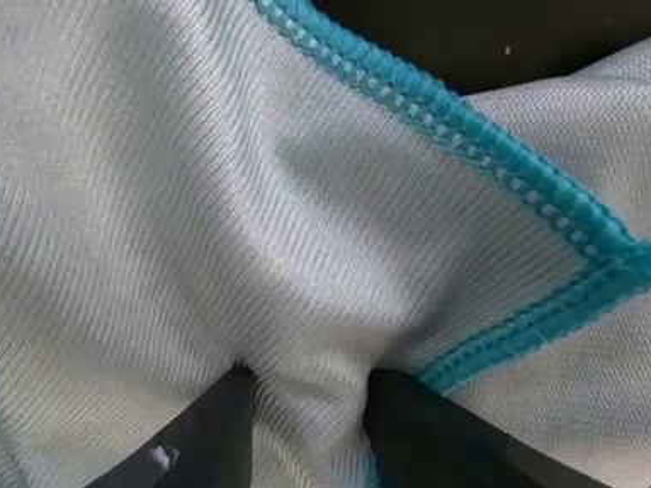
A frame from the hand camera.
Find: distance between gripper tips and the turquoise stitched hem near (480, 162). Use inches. 2.0 inches
